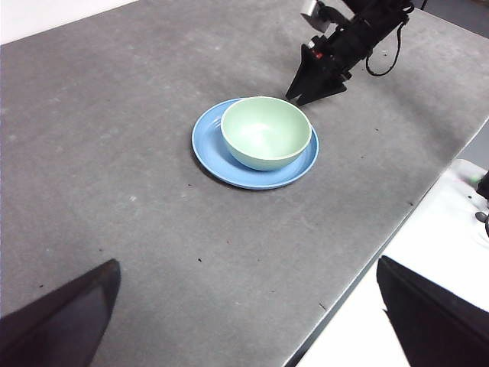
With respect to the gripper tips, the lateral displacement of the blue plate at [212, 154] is 5.9 cm to the left.
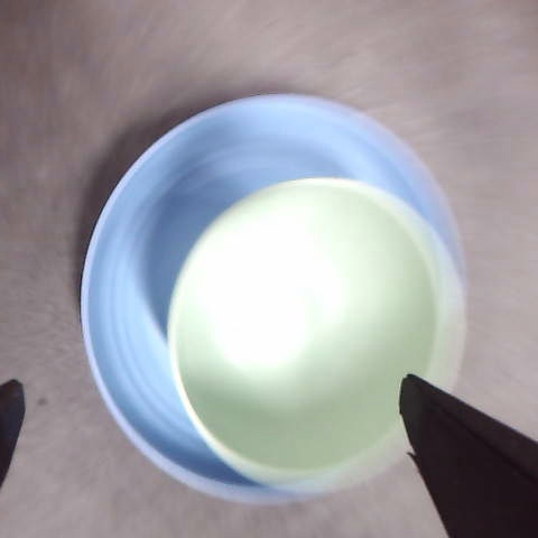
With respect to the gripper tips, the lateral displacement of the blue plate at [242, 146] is 1.4 cm to the right.
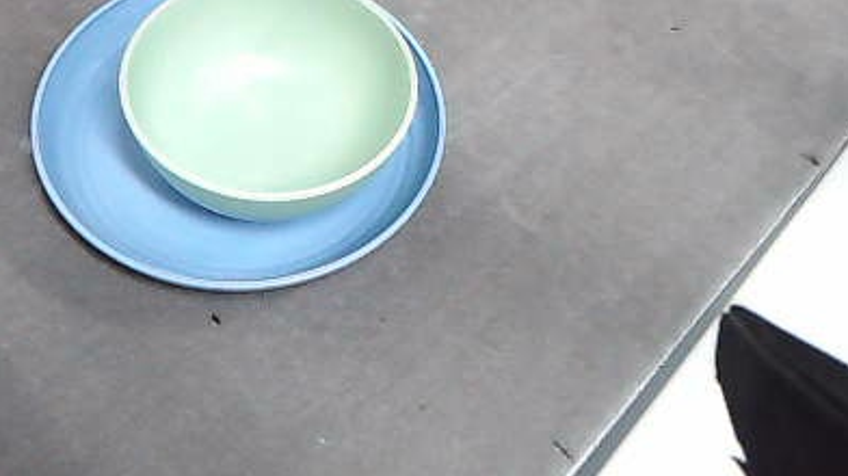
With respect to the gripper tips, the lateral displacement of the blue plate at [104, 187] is 12.2 cm to the left.
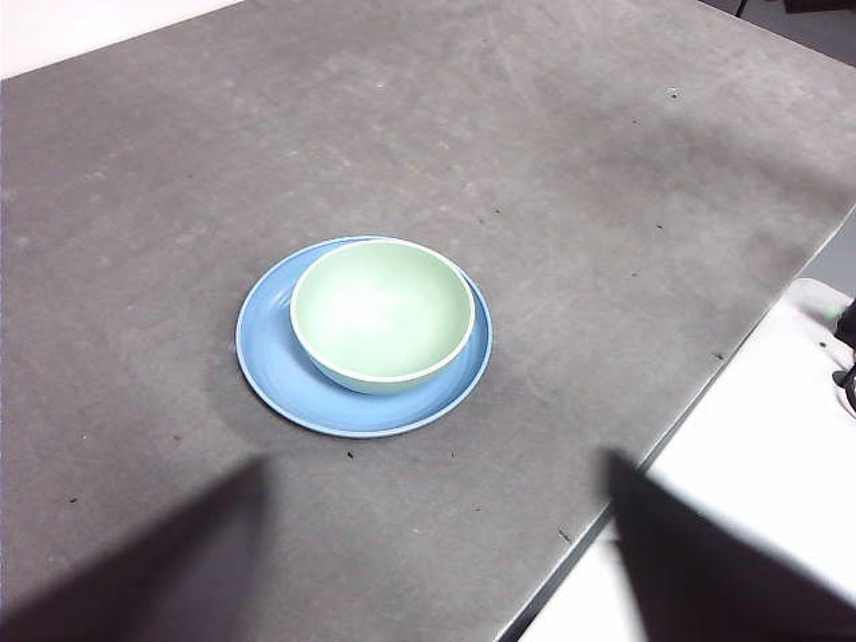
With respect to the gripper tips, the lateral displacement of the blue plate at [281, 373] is 12.2 cm to the left.
